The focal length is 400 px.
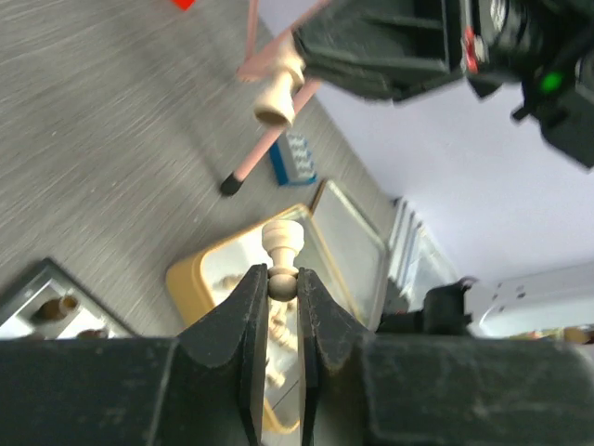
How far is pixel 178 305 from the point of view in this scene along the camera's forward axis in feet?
1.22

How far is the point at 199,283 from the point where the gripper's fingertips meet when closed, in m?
0.21

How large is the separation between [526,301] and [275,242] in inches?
17.19

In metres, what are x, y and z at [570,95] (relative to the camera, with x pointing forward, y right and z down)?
(0.262, 0.177, -0.083)

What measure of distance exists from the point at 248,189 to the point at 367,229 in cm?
26.2

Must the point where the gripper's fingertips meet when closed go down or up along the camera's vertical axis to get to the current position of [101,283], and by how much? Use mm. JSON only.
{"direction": "down", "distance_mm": 33}

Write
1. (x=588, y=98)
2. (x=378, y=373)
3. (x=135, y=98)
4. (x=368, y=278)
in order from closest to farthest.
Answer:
(x=378, y=373), (x=588, y=98), (x=135, y=98), (x=368, y=278)

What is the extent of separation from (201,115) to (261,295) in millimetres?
411

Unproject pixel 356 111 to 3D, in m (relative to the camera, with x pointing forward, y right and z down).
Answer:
(0.723, 0.107, -0.201)

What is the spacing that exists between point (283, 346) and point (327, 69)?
335 millimetres

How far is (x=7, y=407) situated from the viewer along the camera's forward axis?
0.03 m

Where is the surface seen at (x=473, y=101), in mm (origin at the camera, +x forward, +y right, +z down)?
(655, 287, -197)

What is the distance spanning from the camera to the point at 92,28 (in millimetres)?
401

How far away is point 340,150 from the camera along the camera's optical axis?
706mm

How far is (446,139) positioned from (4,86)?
64.0cm

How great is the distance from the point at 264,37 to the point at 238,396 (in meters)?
0.67

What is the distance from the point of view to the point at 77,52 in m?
0.38

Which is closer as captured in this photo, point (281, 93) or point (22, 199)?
point (281, 93)

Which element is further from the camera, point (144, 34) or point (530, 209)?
point (530, 209)

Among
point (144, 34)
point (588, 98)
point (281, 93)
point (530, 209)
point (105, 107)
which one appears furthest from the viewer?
point (530, 209)

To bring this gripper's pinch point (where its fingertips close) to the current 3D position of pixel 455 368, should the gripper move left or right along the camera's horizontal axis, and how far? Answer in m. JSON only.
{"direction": "right", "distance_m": 0.020}

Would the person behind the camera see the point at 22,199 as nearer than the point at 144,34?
Yes

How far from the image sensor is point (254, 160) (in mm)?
447

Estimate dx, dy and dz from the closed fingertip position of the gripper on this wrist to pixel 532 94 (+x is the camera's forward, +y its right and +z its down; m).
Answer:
(0.135, 0.172, -0.109)

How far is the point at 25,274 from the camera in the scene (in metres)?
0.29

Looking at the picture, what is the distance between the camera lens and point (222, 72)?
532 millimetres

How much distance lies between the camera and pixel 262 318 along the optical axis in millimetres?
103
